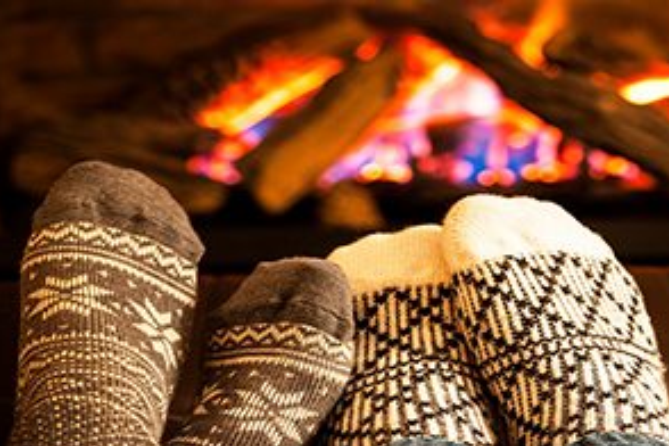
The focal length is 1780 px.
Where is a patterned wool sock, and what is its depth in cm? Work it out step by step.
Pixel: (554, 328)
Opposite edges: (478, 196), (610, 431)
Size in the image = √((610 − 478)² + (431 − 196)²) = 270 px
True size ≈ 16.6 cm
Distance = focal length × true size ÷ size in the image = 1780 × 16.6 ÷ 270 = 109.4 cm
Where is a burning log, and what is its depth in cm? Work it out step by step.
Pixel: (319, 133)
Opposite edges: (255, 196), (399, 55)
Size in the image = √((399 − 255)² + (196 − 55)²) = 202 px
True size ≈ 18.6 cm
Distance = focal length × true size ÷ size in the image = 1780 × 18.6 ÷ 202 = 163.9 cm
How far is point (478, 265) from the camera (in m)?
1.121
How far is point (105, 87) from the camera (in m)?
1.724
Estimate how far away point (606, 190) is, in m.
1.703
